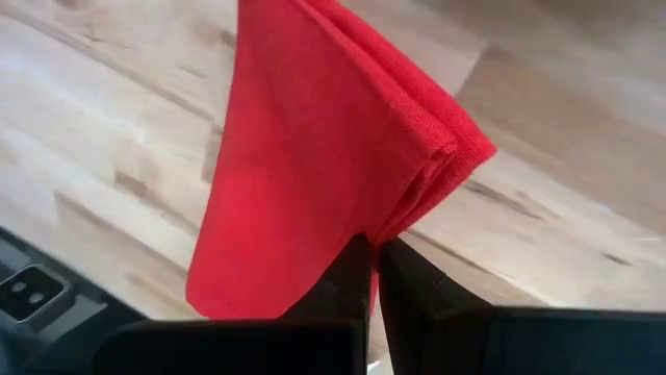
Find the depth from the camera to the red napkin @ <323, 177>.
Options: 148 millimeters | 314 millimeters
148 millimeters
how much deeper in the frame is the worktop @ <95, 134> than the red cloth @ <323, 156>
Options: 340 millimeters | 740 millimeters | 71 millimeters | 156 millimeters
71 millimeters
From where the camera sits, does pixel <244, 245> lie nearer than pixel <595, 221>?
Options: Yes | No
No
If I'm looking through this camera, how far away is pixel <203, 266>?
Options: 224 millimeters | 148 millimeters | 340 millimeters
224 millimeters
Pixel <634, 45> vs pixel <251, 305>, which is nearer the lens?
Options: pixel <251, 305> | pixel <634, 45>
pixel <634, 45>
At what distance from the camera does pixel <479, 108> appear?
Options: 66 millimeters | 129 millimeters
129 millimeters
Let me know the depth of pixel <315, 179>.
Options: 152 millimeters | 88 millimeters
152 millimeters
